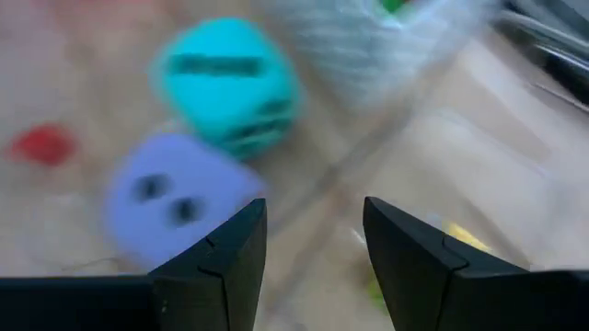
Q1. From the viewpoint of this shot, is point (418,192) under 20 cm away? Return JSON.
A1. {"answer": false}

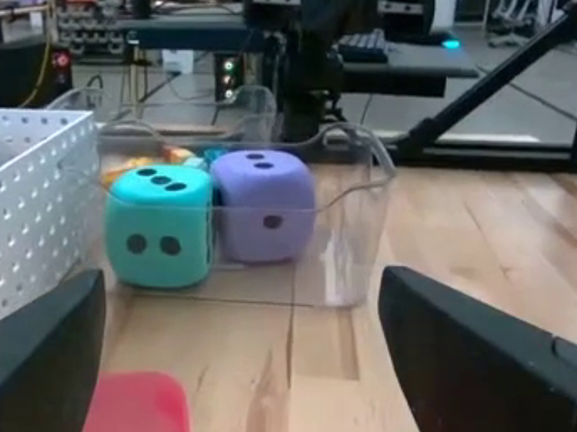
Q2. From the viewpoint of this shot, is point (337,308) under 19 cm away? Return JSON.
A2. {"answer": false}

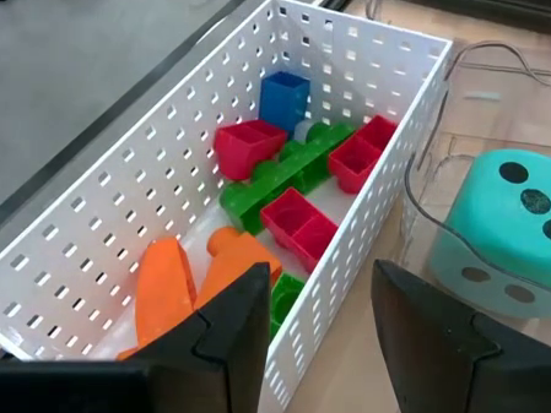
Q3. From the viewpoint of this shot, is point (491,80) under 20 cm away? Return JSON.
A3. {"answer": false}

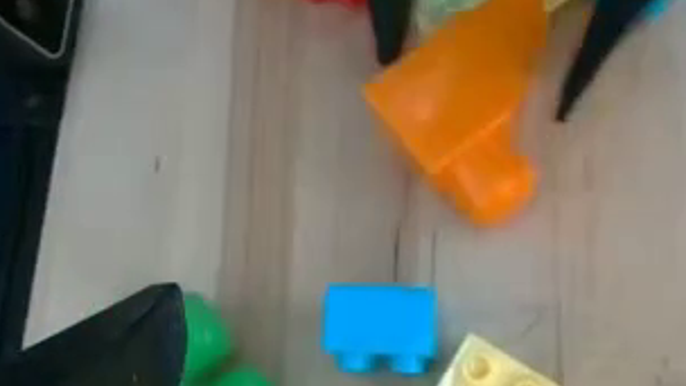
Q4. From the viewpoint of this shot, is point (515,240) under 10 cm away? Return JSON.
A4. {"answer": false}

